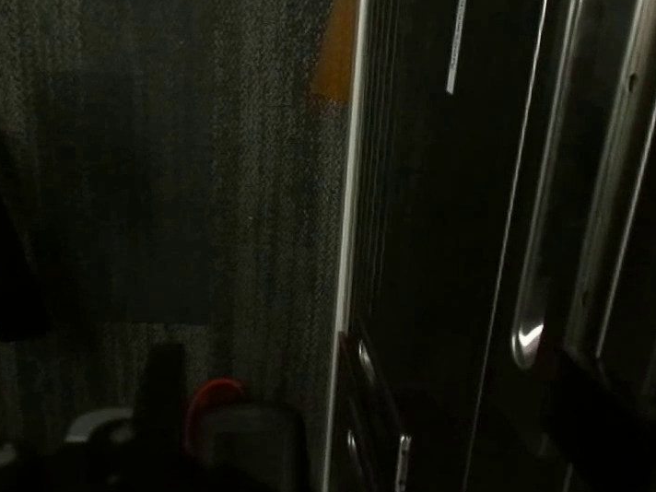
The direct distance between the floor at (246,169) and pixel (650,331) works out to 0.70 metres.
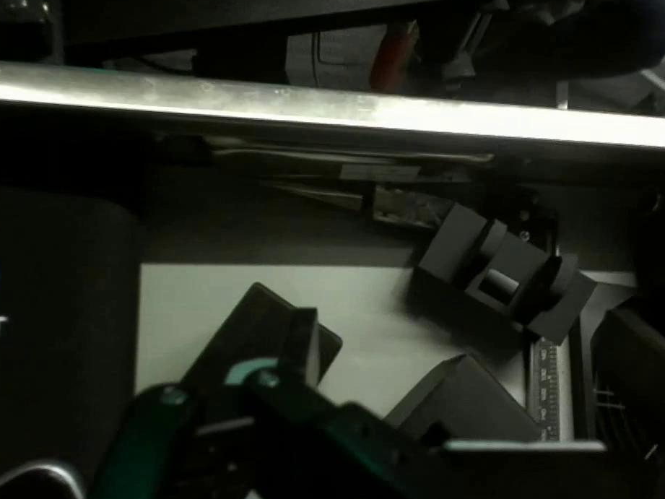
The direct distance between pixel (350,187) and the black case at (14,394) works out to 0.17 metres.
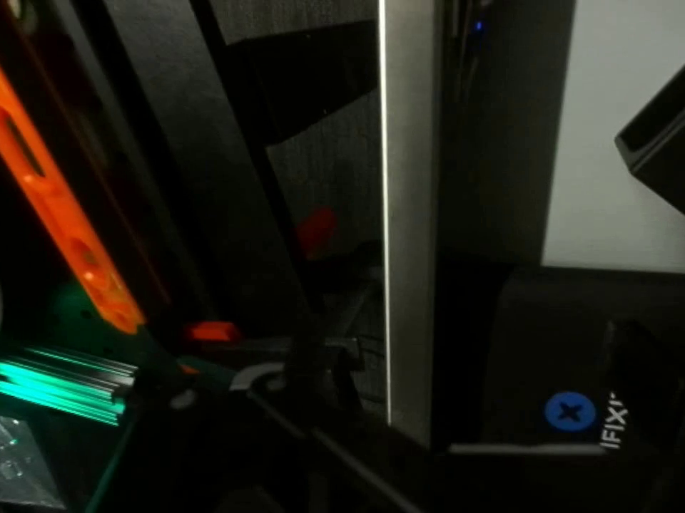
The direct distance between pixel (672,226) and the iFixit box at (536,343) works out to 0.07 metres.
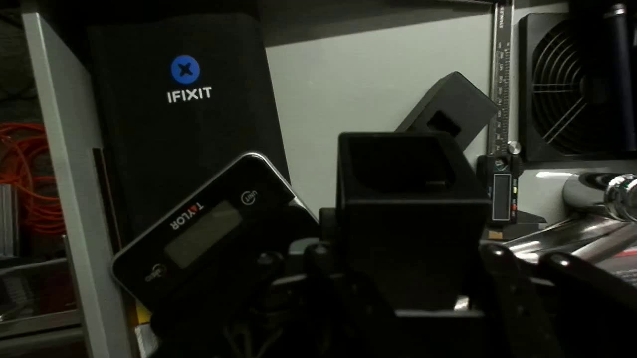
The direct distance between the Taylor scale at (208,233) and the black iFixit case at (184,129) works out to 0.08 metres.
